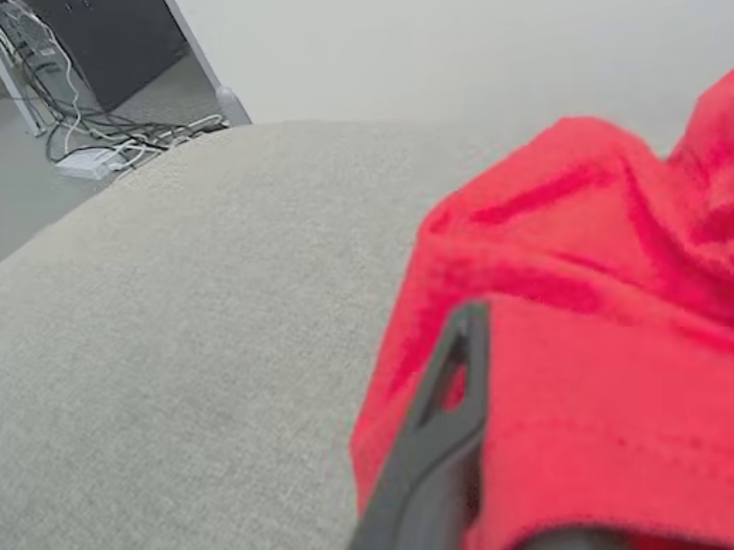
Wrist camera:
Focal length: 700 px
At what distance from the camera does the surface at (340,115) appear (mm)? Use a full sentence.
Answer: From the lens, the surface at (340,115) is about 1005 millimeters away.
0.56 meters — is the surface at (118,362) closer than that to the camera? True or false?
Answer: true
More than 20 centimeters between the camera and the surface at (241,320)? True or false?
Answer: true
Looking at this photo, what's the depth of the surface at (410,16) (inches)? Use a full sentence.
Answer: The surface at (410,16) appears at a camera distance of 31.8 inches.
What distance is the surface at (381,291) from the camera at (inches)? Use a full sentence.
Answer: The distance between the lens and the surface at (381,291) is 12.5 inches.
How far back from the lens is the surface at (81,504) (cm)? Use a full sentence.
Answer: Looking through the camera, the surface at (81,504) is about 29.0 centimeters away.
